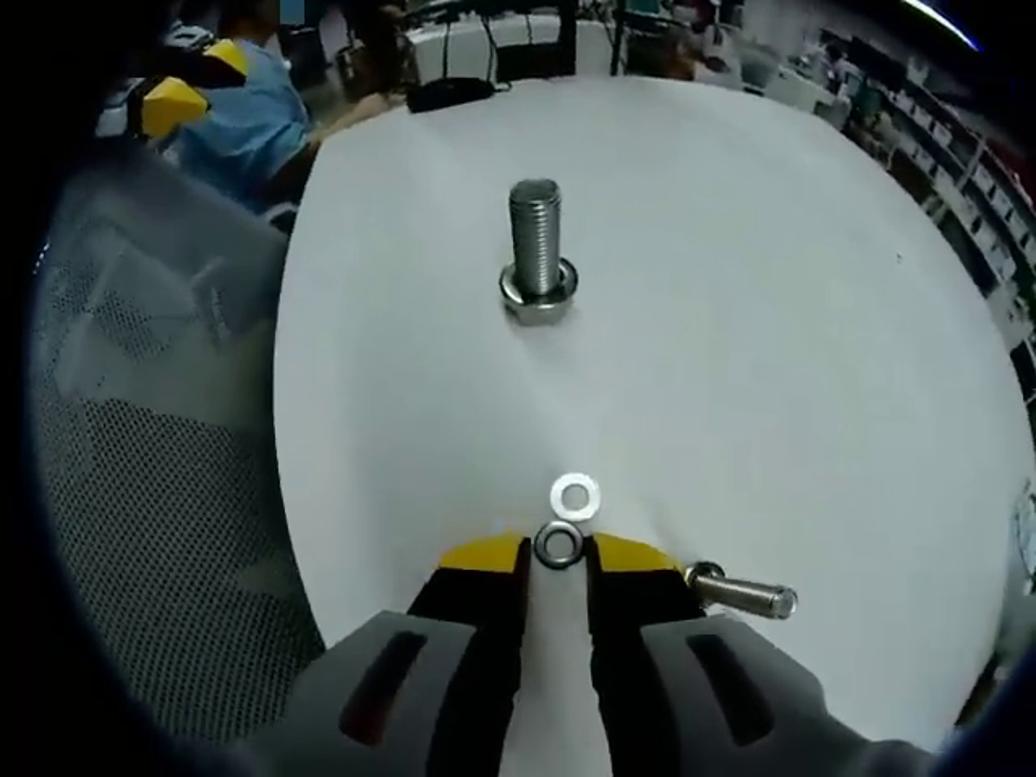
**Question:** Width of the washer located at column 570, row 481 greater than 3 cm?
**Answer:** nope

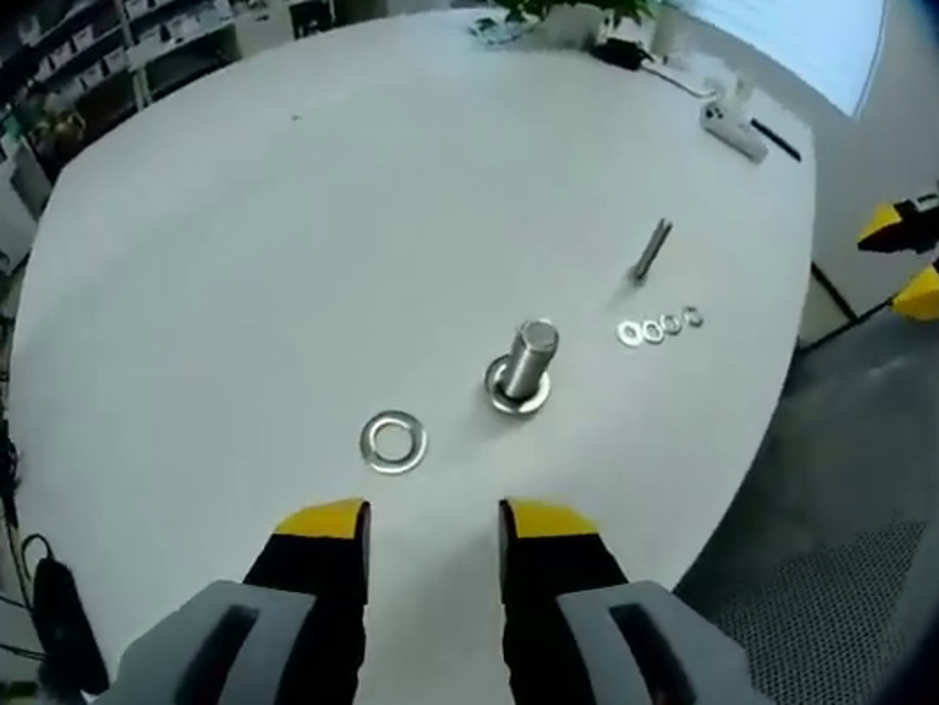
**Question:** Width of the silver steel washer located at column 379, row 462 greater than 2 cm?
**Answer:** yep

